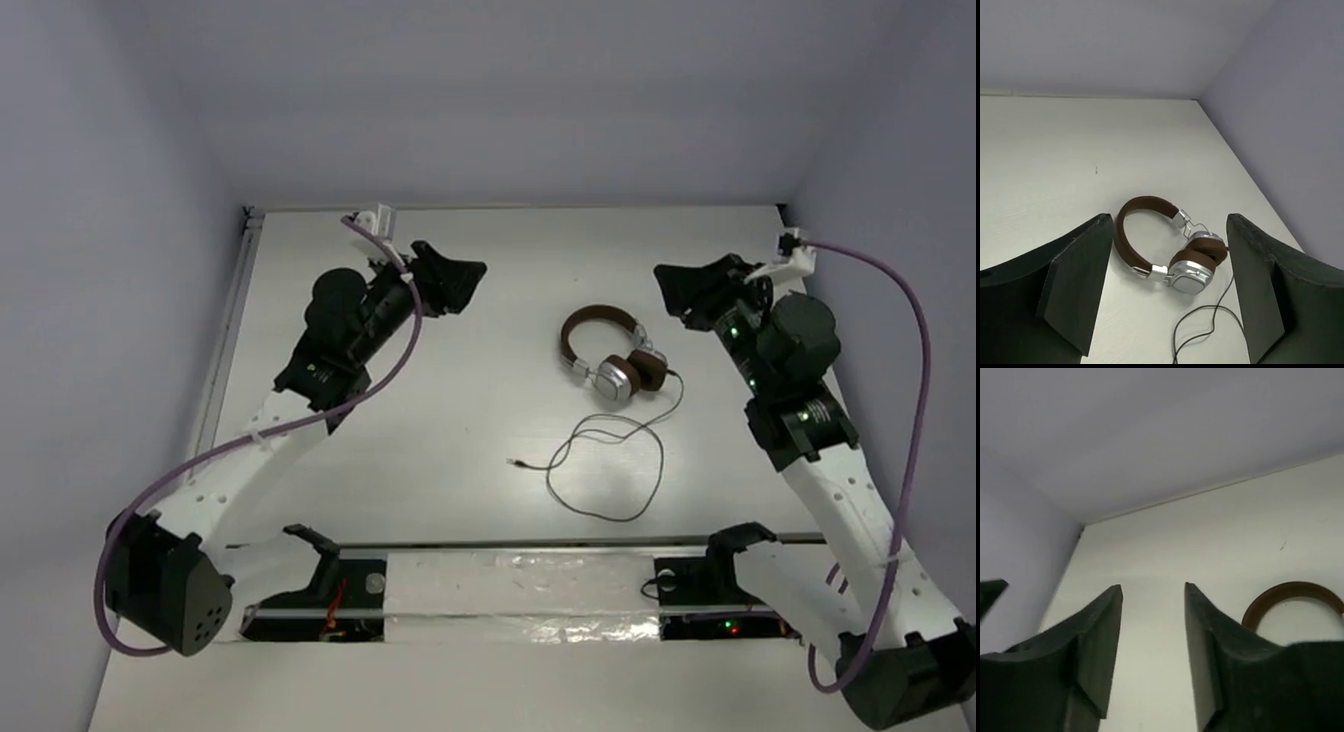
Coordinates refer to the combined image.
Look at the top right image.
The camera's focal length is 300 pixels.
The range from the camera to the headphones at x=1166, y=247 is 54.4 centimetres.
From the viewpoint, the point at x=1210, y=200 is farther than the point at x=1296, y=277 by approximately 62.2 centimetres.
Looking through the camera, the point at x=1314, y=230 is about 74.8 centimetres away.
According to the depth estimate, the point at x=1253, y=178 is 85.4 centimetres from the camera.
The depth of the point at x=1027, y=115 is 55.9 centimetres.
